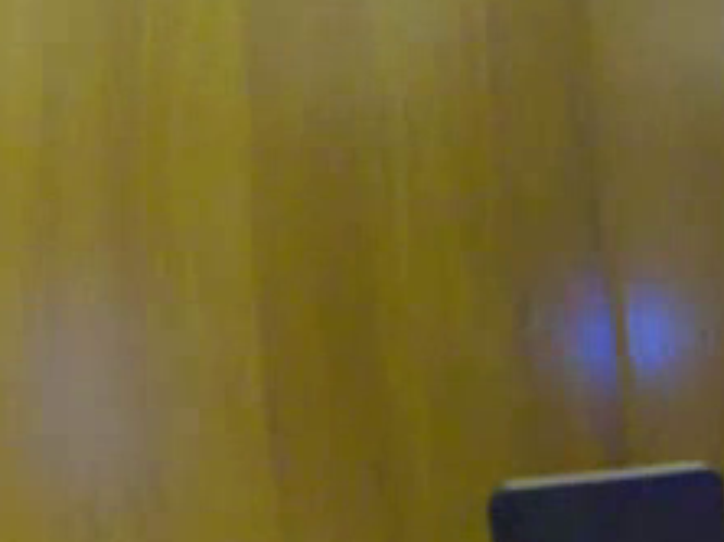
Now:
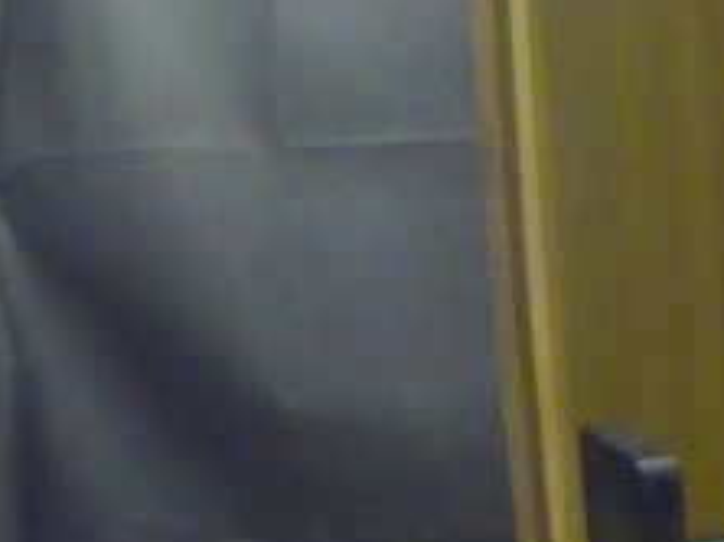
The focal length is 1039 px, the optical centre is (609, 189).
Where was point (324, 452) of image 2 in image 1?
out of view
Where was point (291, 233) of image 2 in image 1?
out of view
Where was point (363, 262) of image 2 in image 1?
out of view
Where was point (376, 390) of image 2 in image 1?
out of view
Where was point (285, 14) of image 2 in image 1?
out of view
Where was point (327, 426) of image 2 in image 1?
out of view
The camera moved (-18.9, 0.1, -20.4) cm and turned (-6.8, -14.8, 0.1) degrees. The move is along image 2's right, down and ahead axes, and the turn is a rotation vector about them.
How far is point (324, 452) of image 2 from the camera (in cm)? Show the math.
Match in image 1: out of view, so can't triangulate
Estimated depth ≈ 109.0 cm
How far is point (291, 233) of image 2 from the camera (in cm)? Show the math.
Match in image 1: out of view, so can't triangulate
Estimated depth ≈ 109.6 cm
